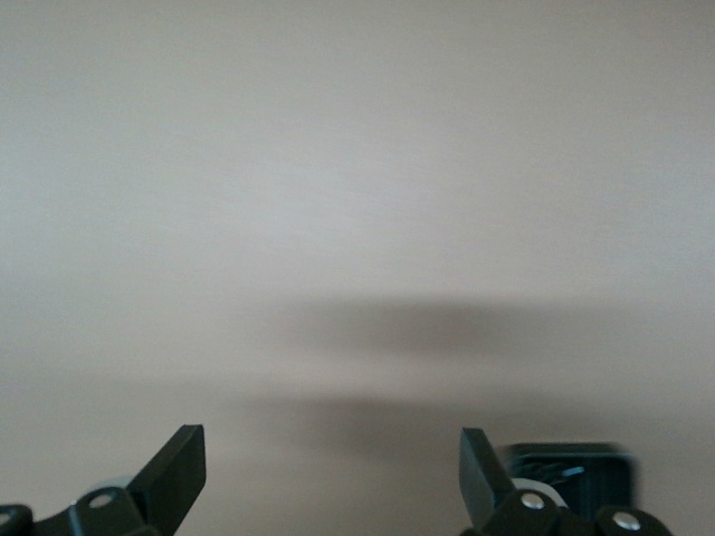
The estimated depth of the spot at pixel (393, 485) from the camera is 26.8 centimetres.
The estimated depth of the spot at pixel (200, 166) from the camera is 26.4 centimetres.
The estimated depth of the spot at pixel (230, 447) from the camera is 27.2 centimetres.
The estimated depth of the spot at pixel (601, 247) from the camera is 25.5 centimetres.
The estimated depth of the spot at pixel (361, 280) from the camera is 26.3 centimetres.
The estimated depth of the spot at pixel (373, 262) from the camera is 26.2 centimetres.
